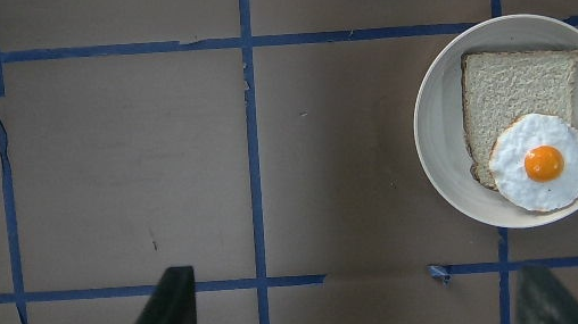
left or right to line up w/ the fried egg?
right
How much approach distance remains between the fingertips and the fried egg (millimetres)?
323
